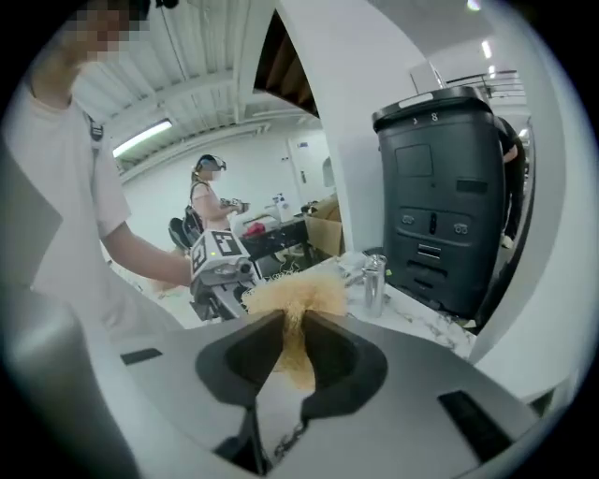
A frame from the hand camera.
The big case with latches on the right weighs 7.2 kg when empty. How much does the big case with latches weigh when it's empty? 7.2 kg
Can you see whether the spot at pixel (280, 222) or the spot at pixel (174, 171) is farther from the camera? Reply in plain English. Between the spot at pixel (280, 222) and the spot at pixel (174, 171), the object deeper in the scene is the spot at pixel (174, 171).
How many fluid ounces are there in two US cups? There are 16 US fluid ounces in two US cups.
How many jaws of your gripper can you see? I can see two jaws.
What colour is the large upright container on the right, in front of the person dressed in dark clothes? It is black.
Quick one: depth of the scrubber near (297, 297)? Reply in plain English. The range from the camera to the scrubber near (297, 297) is 11 cm.
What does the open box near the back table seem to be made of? It seems to be made of cardboard.
